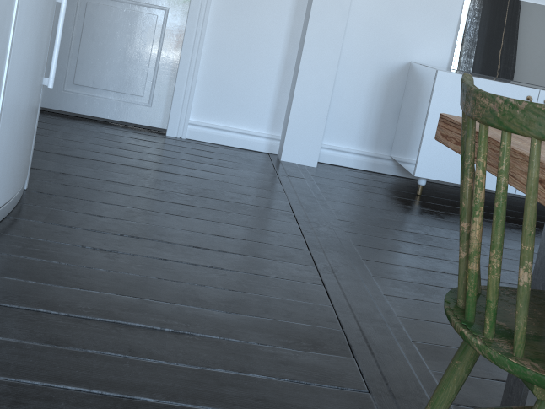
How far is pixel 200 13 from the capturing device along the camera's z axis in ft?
14.4

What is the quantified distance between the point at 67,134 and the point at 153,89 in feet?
2.36

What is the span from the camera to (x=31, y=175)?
3142 mm

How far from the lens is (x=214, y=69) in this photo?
14.8ft

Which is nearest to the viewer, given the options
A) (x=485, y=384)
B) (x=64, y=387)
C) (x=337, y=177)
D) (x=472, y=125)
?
(x=472, y=125)

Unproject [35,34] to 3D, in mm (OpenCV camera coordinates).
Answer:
(-792, -560, 2410)

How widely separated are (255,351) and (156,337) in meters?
0.26

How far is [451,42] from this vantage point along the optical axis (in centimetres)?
460

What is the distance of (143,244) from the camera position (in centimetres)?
261

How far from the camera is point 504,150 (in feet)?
3.59

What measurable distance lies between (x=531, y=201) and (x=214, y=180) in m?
2.73

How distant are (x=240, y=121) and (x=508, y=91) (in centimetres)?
160

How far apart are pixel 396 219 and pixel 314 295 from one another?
4.30 ft

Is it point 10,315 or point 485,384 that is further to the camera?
point 485,384

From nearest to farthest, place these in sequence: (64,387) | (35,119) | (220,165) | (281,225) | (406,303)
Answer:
(64,387) → (406,303) → (35,119) → (281,225) → (220,165)

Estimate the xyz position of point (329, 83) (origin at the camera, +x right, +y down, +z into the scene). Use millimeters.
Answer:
(341, -718, 4394)

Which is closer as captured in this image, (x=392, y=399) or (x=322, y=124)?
(x=392, y=399)

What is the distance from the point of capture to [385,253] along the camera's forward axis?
3.09 metres

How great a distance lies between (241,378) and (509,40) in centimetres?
347

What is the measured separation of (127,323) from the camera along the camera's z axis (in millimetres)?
2003

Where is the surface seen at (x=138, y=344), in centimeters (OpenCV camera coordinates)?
(-33, 34, 191)

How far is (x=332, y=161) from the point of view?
15.4 feet

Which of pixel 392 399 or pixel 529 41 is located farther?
pixel 529 41
